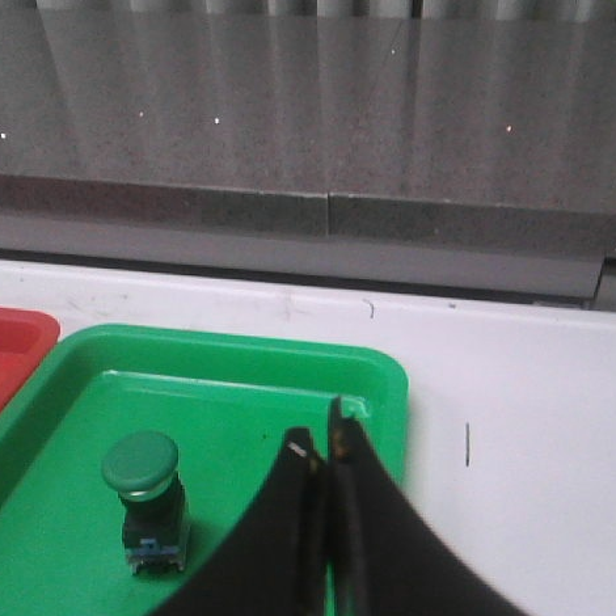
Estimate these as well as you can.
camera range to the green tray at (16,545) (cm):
37
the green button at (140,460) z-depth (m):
0.32
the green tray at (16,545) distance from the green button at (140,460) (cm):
11
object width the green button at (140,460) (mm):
36
